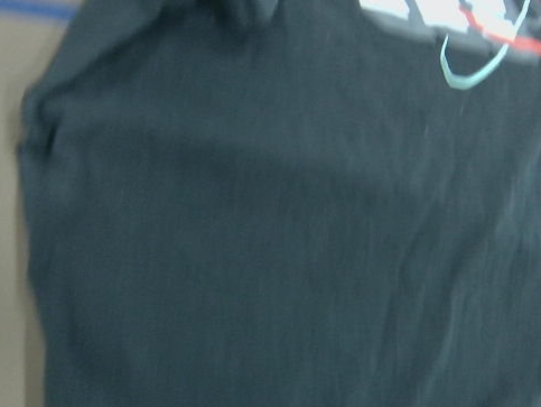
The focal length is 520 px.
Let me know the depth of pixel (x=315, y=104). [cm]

~29.2 centimeters.

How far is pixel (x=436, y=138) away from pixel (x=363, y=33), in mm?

~79 millimeters.

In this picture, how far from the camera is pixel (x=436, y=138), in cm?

~33.2 centimeters.

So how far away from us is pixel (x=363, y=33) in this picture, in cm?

~31.9 centimeters.

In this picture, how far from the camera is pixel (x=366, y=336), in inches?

~11.0 inches.

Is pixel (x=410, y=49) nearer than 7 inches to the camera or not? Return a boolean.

False

